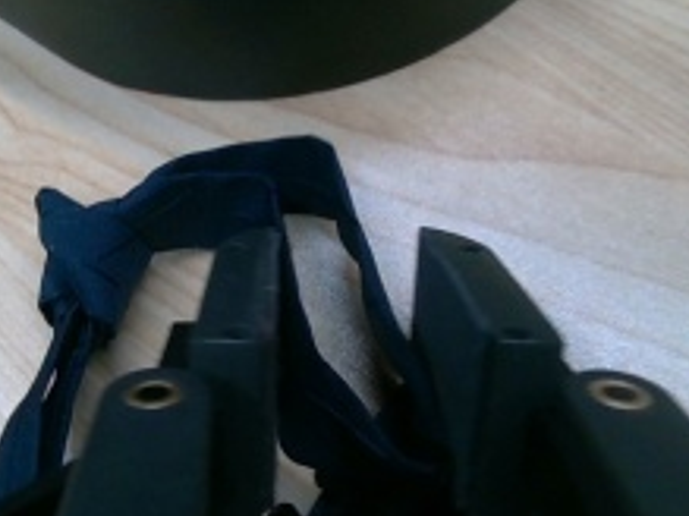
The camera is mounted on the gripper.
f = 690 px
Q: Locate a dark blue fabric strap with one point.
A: (256, 202)
